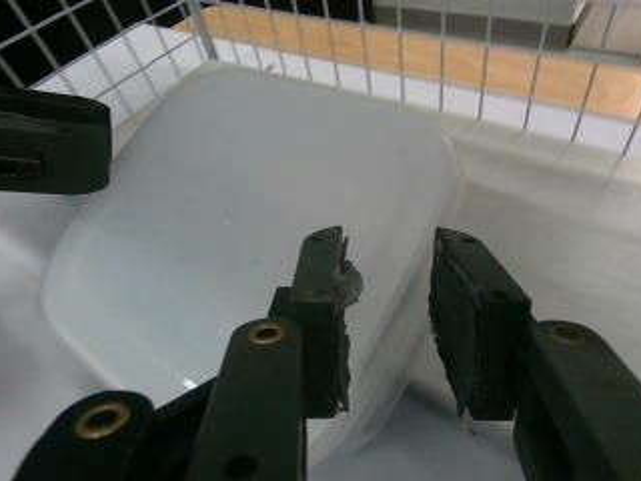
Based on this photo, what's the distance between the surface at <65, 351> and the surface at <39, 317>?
0.032 metres
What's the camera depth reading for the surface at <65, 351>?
0.220 metres
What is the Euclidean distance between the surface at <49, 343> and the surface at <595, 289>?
0.253 metres
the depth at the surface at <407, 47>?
0.353 metres
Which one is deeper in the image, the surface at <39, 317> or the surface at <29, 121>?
The surface at <39, 317>
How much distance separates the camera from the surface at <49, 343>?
0.225 metres
